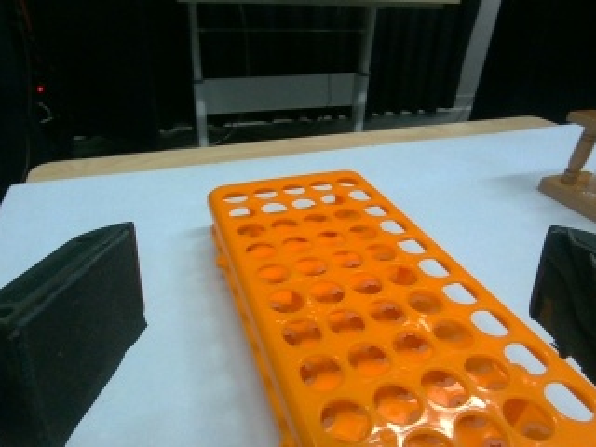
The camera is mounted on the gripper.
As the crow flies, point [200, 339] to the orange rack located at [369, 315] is 10.6 cm.
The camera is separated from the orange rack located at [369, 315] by 19.7 cm.
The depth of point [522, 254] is 33.0 cm.
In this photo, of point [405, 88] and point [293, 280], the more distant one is point [405, 88].
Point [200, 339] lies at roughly 24.1 cm from the camera.
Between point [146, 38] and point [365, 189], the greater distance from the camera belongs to point [146, 38].
